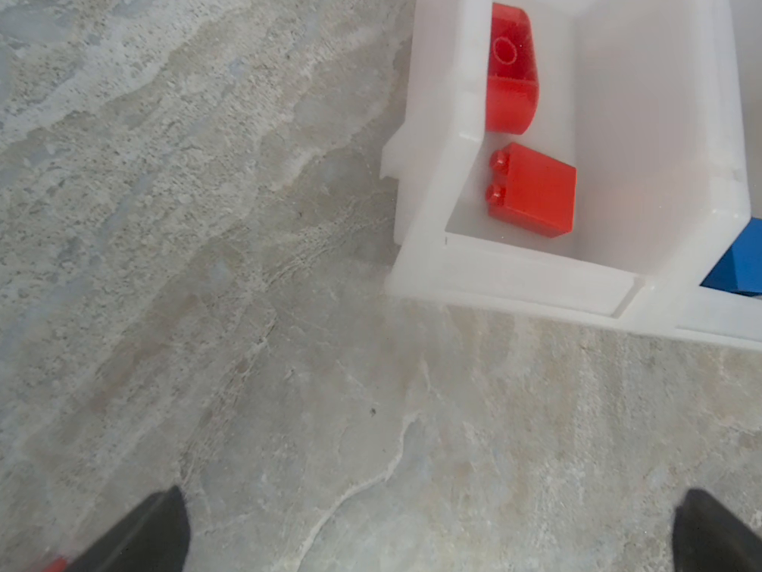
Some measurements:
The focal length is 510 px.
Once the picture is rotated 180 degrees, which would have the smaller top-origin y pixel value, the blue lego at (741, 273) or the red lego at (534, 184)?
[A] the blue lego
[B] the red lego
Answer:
A
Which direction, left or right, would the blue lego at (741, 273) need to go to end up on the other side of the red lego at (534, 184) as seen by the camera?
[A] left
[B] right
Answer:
A
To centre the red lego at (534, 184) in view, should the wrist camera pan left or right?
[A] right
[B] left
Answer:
A
